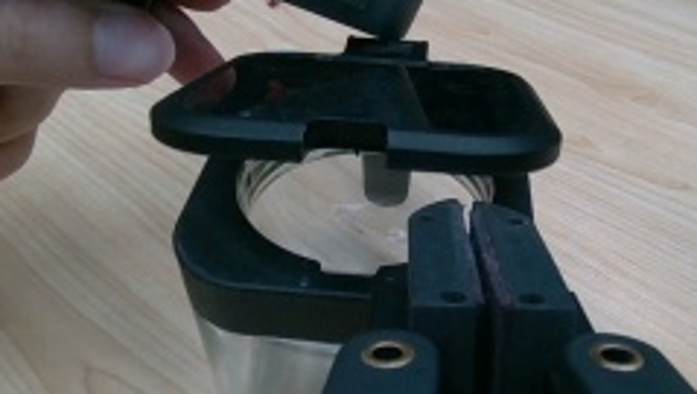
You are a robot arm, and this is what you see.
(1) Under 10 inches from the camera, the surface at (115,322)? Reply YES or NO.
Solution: YES
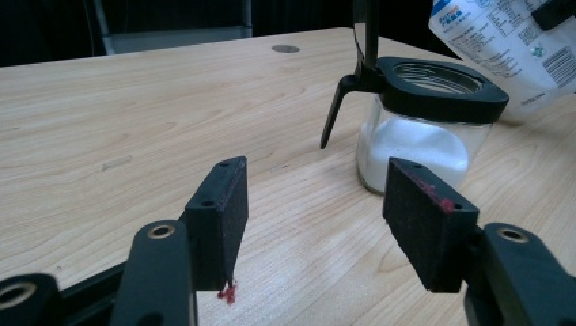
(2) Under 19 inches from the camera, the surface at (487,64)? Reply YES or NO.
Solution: YES
